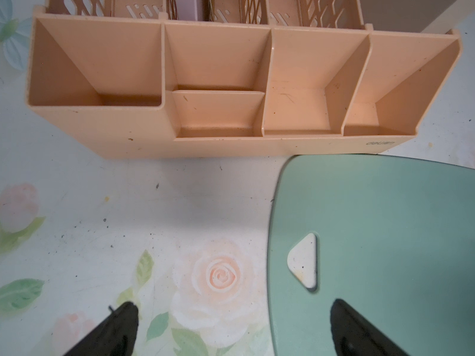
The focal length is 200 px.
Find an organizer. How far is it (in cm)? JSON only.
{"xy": [278, 82], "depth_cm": 20.6}
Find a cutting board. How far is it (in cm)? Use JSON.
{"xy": [408, 221], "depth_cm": 24.0}
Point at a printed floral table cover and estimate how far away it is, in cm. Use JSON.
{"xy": [82, 233], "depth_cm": 19.8}
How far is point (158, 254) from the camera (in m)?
0.20
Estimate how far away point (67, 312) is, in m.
0.19
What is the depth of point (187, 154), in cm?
20.7
